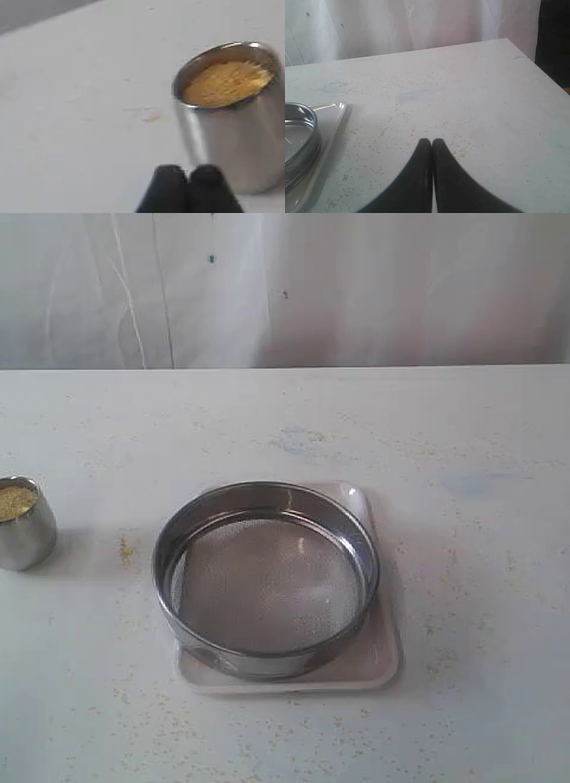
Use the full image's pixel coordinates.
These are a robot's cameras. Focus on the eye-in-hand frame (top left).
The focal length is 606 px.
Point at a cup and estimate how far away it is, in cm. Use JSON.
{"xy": [237, 117], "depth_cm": 33.0}
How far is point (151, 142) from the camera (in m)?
0.452
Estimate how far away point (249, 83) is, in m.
0.356
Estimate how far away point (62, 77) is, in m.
0.603
